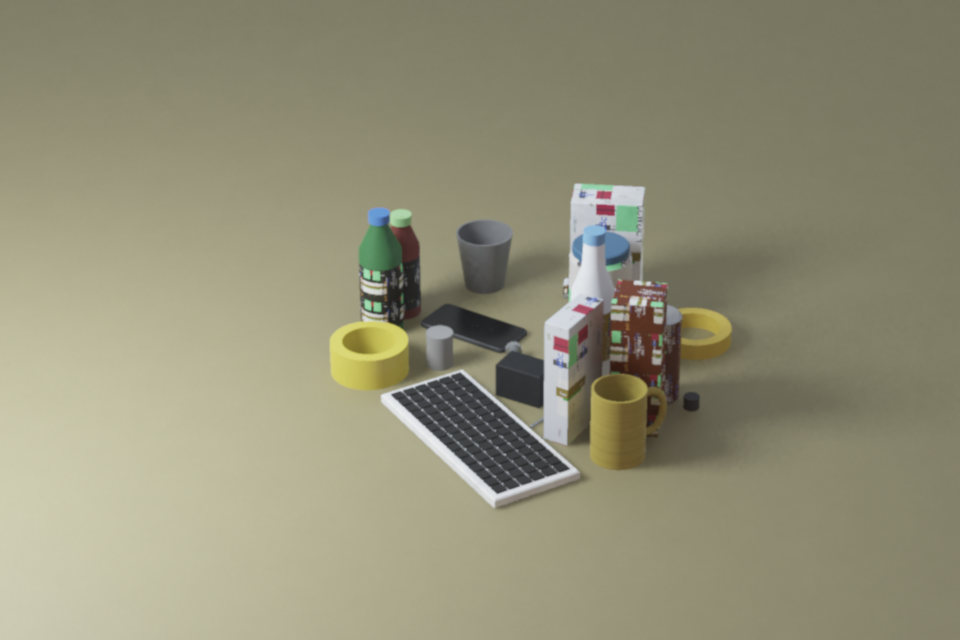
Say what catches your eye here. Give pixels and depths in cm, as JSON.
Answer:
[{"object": "cylinder", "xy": [439, 348], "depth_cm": 334.1}]

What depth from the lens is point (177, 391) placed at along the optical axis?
3.32 metres

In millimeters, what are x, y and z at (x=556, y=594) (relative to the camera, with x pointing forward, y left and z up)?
(2904, -93, -333)

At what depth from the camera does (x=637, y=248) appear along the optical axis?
136.03 inches

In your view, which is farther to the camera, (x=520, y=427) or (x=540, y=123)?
(x=540, y=123)

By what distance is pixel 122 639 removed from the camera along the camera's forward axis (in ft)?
9.29

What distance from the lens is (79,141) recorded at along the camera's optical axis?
400.9cm

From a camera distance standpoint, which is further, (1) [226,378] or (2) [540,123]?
(2) [540,123]

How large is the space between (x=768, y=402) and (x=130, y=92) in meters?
1.44

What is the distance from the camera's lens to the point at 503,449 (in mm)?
3153

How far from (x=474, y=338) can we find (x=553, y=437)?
0.923 feet

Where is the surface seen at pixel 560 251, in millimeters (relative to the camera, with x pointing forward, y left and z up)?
(3664, -123, 105)

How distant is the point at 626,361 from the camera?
3156 mm

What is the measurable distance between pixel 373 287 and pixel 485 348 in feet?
0.60

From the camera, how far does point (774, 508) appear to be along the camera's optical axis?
3061 millimetres

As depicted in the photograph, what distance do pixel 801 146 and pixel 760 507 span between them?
3.513 ft

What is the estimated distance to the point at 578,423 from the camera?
10.502 ft

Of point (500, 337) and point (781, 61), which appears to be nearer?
point (500, 337)
